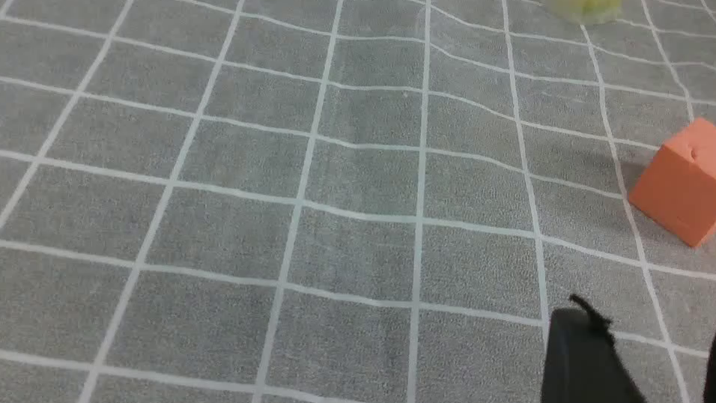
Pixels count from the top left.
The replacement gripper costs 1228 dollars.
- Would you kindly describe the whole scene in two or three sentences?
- A grey cloth with a white grid pattern covers the surface and looks slightly wrinkled. An orange block sits at the right edge, and a pale yellow-green object is partly visible at the top right. Dark gripper parts show at the bottom right.
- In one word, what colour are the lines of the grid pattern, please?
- White
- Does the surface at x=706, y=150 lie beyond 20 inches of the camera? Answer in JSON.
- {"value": false}
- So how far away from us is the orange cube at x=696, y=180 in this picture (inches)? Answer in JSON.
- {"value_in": 10.5}
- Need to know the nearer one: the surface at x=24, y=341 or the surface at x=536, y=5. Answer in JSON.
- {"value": "surface at x=24, y=341"}
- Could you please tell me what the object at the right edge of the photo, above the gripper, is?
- An orange block
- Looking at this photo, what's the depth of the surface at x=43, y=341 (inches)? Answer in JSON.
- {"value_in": 8.1}
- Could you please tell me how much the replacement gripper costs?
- 1228 dollars
